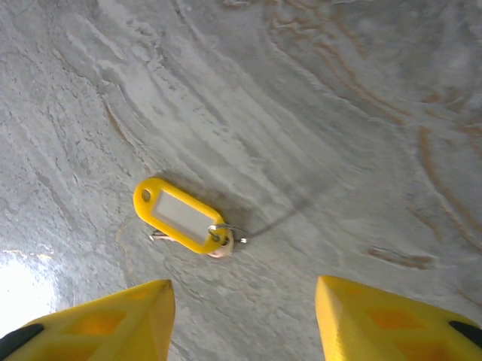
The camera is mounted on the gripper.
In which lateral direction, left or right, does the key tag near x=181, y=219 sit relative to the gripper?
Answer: Should be left.
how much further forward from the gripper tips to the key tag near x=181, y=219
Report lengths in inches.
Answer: Something like 1.8 inches.
